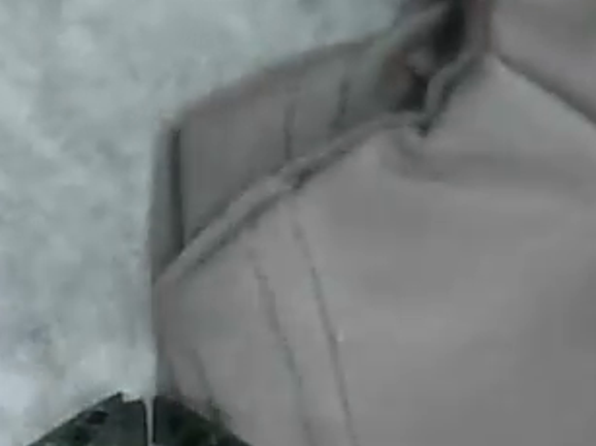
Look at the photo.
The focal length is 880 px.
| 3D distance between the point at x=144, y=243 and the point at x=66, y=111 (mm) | 20 |
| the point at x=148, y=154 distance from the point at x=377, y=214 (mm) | 30 |
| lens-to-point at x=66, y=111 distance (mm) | 104 |
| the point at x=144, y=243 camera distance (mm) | 113 |
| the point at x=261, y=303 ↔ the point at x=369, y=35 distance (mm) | 38 |
